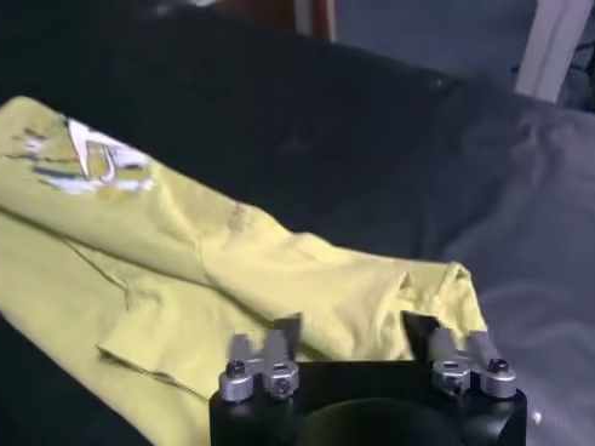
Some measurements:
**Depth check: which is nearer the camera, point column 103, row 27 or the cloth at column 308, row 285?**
The cloth at column 308, row 285

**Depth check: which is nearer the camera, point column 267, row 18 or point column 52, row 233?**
Point column 52, row 233

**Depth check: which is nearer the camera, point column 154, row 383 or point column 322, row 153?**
Point column 154, row 383

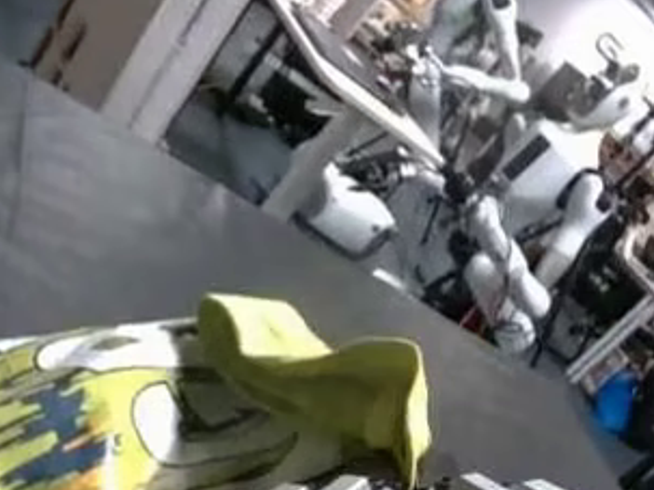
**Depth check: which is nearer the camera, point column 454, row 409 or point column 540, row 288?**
Point column 454, row 409

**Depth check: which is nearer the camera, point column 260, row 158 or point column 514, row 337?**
Point column 514, row 337

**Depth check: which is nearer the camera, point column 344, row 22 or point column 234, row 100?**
Point column 344, row 22

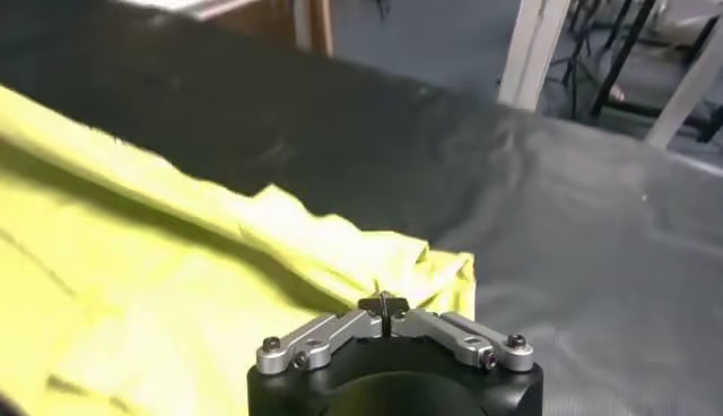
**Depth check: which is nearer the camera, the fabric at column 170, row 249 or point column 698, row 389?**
Point column 698, row 389

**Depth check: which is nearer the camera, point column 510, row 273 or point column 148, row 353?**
Point column 148, row 353

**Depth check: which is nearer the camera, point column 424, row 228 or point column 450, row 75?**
Point column 424, row 228

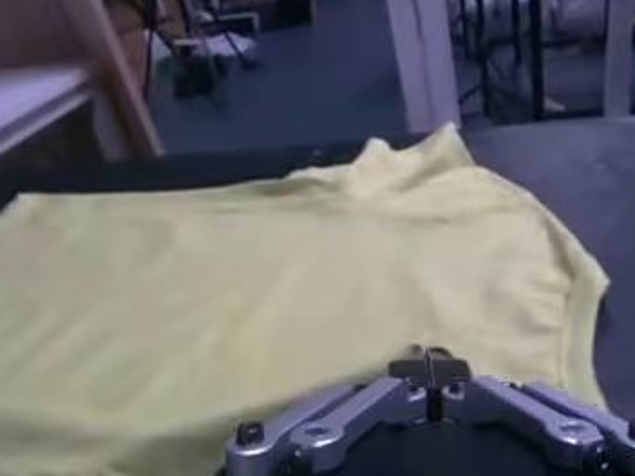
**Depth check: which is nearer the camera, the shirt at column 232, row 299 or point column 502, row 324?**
Point column 502, row 324

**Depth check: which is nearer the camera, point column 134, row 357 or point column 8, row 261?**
Point column 134, row 357

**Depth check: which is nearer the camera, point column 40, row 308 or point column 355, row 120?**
Point column 40, row 308

